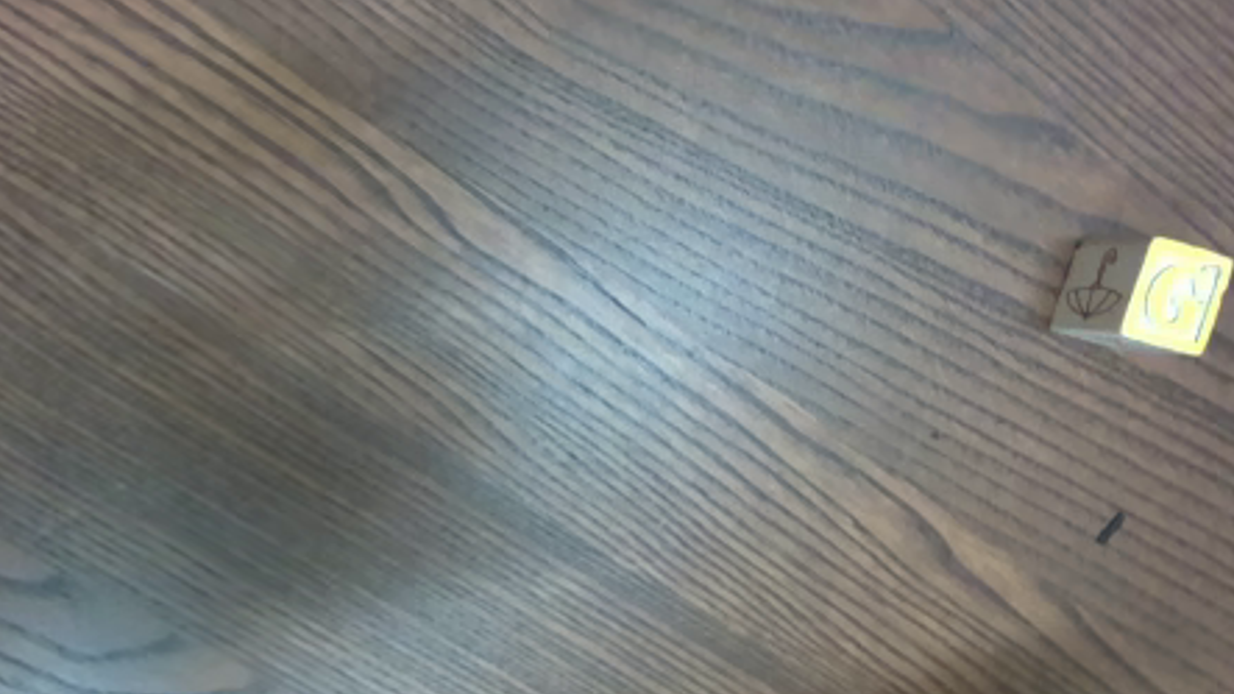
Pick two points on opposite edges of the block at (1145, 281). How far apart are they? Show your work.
Actual size: about 3.3 cm
Opposite edges: (1129, 348), (1156, 237)
Apparent size = sqrt((1156 - 1129)^2 + (348 - 237)^2) = 114 px
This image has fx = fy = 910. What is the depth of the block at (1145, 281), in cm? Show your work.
Distance = focal length * actual size / apparent size = 910 * 3.3 / 114 = 26.3 cm
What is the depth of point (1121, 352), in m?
0.30
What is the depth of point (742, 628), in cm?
30.6
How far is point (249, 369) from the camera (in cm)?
26.8
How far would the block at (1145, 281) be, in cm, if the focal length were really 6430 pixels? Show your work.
Distance = focal length * actual size / apparent size = 6430 * 3.3 / 114 = 186.1 cm
